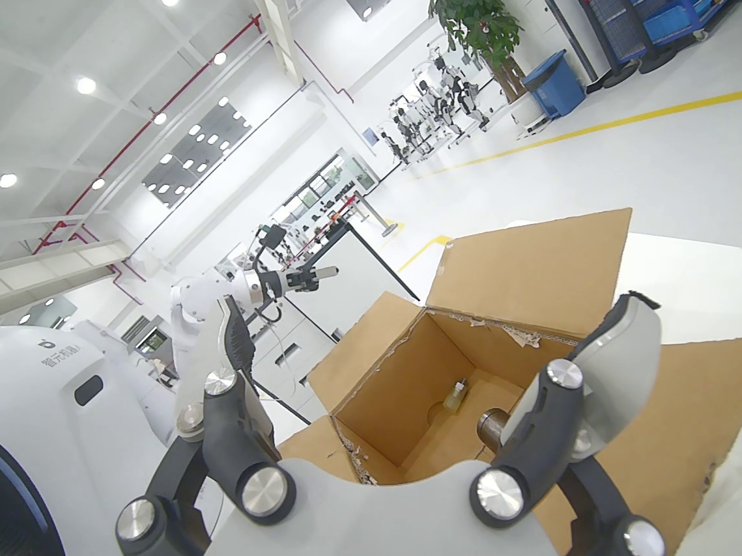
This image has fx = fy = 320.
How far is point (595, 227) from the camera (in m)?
0.301
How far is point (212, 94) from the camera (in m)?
5.436
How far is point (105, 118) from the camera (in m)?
4.406
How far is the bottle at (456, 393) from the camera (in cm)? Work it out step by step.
True size ≈ 5.5 cm
Opposite edges: (449, 410), (464, 379)
Size in the image = √((464 − 449)² + (410 − 379)²) = 34 px
Distance from the camera = focal length × true size ÷ size in the image = 320 × 5.5 ÷ 34 = 51.8 cm
